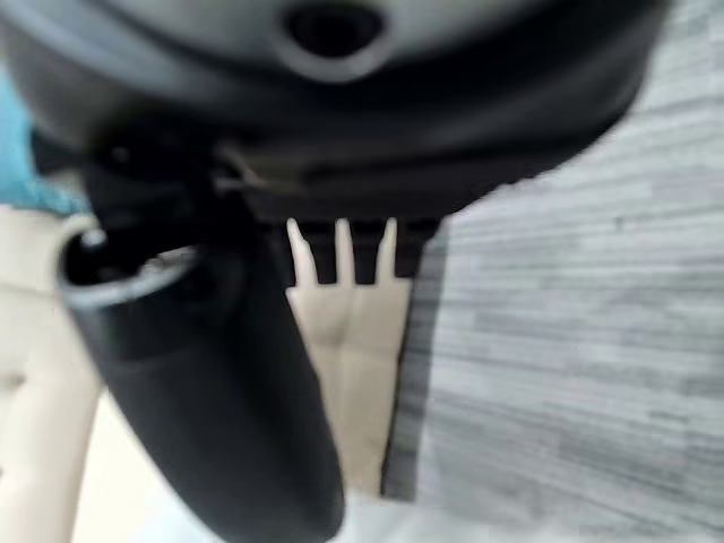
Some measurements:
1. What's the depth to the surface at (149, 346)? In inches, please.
I'd say 2.4 in.
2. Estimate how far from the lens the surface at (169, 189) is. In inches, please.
It's about 2.4 in away.
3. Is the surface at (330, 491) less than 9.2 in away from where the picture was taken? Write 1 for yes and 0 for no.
1
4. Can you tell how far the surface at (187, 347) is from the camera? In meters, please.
Its depth is about 0.064 m.
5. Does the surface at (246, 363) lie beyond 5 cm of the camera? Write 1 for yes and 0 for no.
1
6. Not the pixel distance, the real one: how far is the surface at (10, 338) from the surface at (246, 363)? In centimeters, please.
91.9 cm
